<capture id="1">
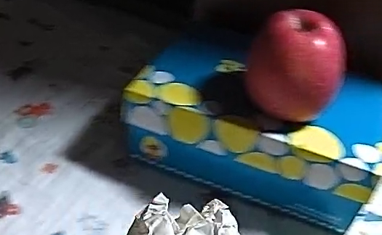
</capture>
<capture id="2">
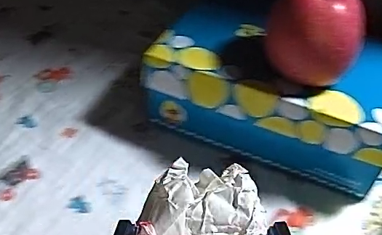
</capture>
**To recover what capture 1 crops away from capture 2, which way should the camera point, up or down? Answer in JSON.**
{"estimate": "down"}

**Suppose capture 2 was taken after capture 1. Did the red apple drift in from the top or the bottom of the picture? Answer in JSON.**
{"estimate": "the bottom"}

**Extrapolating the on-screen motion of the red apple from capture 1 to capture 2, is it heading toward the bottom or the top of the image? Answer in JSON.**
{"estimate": "the top"}

